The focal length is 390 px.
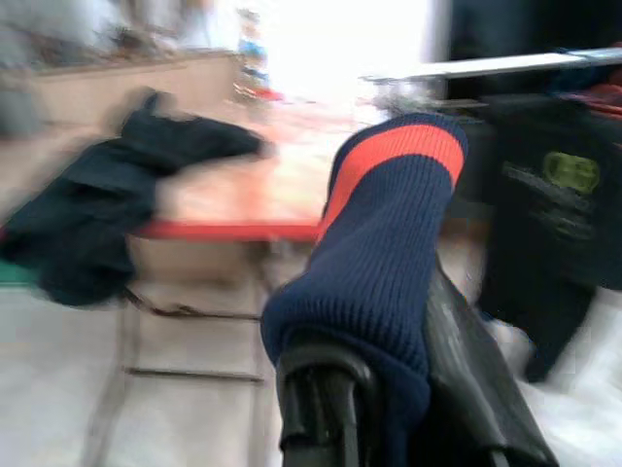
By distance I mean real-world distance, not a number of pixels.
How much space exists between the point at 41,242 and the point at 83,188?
81mm

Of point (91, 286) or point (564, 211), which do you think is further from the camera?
point (564, 211)

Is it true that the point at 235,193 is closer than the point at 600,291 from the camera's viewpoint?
Yes

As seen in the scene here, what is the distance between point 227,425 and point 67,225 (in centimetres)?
77.3

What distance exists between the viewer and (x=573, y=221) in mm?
796

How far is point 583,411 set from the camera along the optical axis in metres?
0.96

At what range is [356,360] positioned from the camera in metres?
0.07

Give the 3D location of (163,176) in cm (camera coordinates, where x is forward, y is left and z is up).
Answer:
(54.2, 20.6, 7.4)

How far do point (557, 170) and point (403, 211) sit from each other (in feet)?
2.91

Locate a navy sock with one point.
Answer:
(389, 224)

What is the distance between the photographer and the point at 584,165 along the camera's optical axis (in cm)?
76.0

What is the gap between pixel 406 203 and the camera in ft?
0.24

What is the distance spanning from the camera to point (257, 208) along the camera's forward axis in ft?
1.44

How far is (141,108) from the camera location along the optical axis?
59.9cm

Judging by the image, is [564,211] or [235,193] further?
[564,211]

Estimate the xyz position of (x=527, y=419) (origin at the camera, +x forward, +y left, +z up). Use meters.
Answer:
(0.073, -0.041, -0.036)

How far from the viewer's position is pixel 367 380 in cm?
7.2

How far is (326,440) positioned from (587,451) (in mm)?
1117
